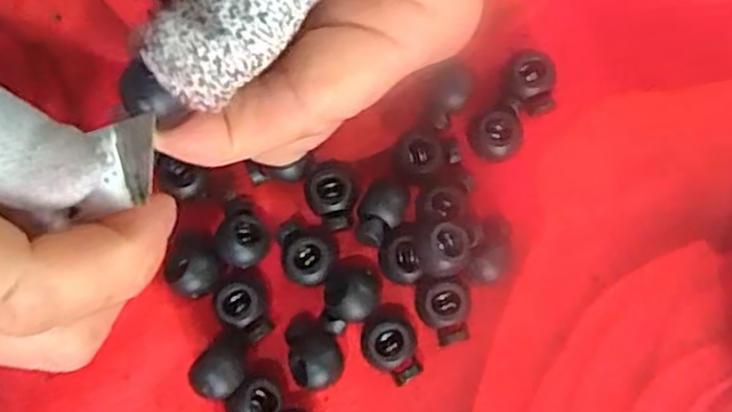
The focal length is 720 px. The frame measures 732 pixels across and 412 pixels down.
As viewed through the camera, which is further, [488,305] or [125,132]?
[488,305]

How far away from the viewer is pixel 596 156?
216 millimetres

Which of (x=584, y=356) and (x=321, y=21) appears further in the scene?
(x=584, y=356)

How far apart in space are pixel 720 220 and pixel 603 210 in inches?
1.30

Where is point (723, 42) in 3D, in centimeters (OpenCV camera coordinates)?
(11.0, -5.0, 22.1)

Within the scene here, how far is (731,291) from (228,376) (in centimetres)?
14.2

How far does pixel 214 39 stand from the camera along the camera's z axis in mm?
149

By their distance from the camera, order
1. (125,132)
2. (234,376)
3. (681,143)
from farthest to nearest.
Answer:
(681,143) > (234,376) > (125,132)

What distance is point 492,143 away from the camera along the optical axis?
20.9cm

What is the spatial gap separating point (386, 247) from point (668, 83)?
10.1 centimetres

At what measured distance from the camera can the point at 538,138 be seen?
21.9cm

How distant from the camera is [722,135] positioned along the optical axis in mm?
215

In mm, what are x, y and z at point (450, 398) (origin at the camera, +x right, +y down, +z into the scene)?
(24, 55, 204)

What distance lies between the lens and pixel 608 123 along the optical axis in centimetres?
21.8

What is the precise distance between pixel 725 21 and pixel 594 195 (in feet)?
0.23

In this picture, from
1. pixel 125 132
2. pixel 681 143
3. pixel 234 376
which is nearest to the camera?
pixel 125 132

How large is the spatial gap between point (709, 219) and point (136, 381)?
0.17 m

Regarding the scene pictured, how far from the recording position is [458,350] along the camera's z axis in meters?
0.21

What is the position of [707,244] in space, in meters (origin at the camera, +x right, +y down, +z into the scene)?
(0.099, 0.011, 0.207)

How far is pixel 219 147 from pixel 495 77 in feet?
0.30

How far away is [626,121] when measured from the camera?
218 mm

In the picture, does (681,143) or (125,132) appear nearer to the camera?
(125,132)

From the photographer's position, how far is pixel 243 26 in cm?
15.2
